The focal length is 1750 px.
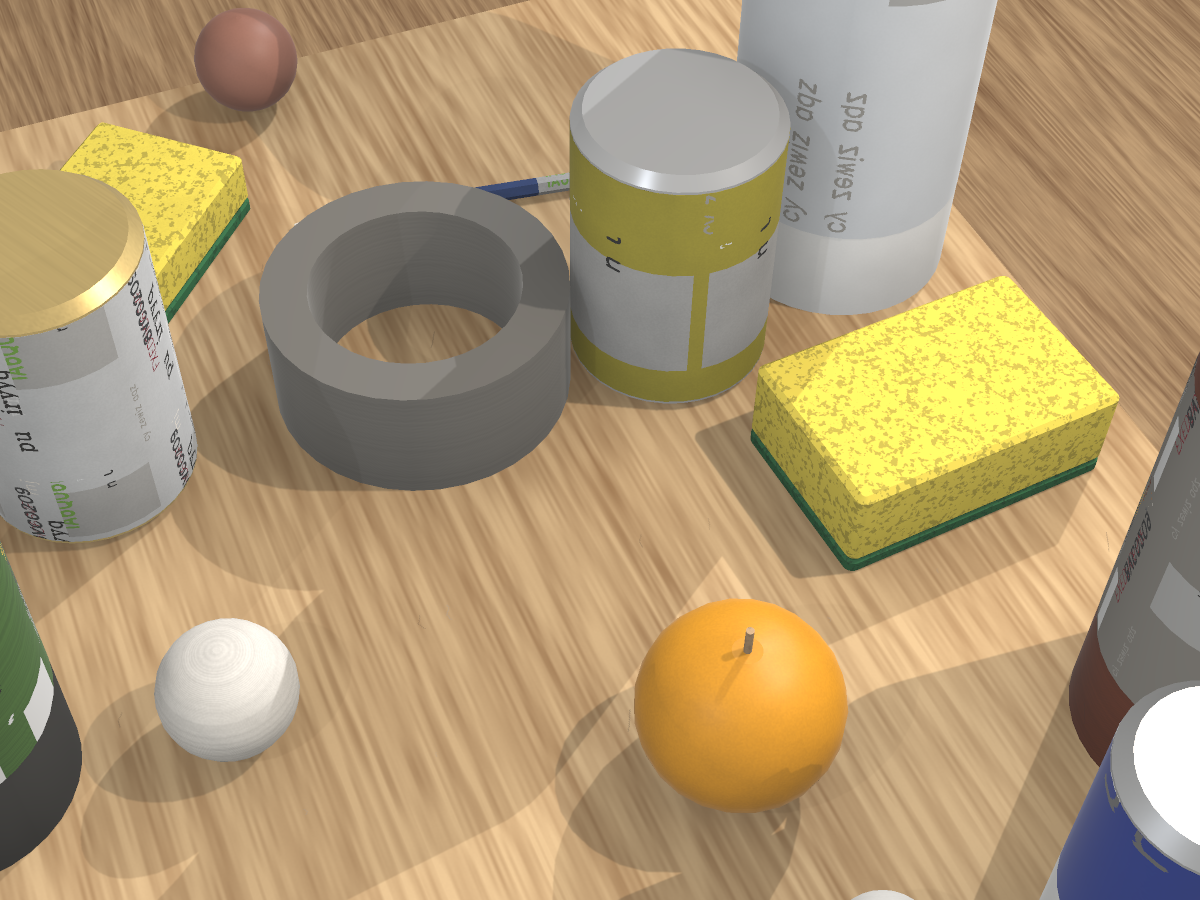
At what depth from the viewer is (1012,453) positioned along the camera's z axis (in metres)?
0.591

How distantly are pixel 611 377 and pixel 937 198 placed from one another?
138 mm

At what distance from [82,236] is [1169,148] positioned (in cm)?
187.1

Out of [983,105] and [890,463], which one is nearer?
[890,463]

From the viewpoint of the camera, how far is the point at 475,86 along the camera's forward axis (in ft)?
2.510

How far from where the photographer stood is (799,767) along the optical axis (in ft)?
1.658

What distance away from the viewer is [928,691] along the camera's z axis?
1.865 ft

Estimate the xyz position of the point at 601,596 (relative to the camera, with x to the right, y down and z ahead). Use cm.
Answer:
(0.1, 4.9, 59.1)

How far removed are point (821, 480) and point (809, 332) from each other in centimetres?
9.8

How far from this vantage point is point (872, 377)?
604 millimetres

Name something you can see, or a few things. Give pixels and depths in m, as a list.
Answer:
- sponge [929, 420]: 0.591 m

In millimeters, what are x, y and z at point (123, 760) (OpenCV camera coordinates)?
(-149, 97, 548)

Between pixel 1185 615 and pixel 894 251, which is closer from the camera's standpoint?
pixel 1185 615

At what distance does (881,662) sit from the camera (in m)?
0.575

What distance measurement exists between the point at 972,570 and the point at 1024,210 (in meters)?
1.577

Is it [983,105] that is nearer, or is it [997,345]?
[997,345]

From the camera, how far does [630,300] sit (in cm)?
60.6

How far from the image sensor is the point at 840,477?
57.7 cm
